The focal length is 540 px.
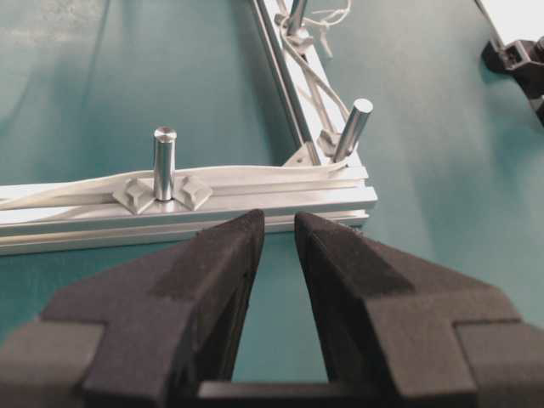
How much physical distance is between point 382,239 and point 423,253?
3.1 cm

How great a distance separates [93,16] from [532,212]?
0.409 meters

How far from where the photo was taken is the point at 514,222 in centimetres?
41.5

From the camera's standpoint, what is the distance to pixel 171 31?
489 millimetres

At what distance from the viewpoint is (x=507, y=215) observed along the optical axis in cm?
41.8

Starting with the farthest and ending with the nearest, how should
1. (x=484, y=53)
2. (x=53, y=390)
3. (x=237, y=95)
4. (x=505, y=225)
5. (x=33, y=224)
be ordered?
1. (x=484, y=53)
2. (x=237, y=95)
3. (x=505, y=225)
4. (x=33, y=224)
5. (x=53, y=390)

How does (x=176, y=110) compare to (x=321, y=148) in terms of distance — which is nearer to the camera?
(x=321, y=148)

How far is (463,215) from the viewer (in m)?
0.410

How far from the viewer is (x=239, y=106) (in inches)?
17.41

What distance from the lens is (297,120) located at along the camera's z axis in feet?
1.379

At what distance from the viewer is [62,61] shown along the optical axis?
439 mm

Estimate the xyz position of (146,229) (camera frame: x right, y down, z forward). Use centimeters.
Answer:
(-7.2, 1.8, 33.5)

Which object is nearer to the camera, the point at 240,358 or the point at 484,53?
the point at 240,358

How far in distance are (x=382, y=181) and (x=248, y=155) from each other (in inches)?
4.16

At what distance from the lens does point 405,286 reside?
8.1cm

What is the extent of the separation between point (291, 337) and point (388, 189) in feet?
0.490

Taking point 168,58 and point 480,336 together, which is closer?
point 480,336

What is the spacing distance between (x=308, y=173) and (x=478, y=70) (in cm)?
27.6

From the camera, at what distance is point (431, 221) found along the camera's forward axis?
40.1 centimetres

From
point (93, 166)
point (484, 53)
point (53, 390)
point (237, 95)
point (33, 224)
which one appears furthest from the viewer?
point (484, 53)

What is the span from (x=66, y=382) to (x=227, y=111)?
0.384 meters

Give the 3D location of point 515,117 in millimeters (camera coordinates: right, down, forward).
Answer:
(235, -77, 499)

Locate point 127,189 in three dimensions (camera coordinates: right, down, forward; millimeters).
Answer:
(-81, -7, 326)
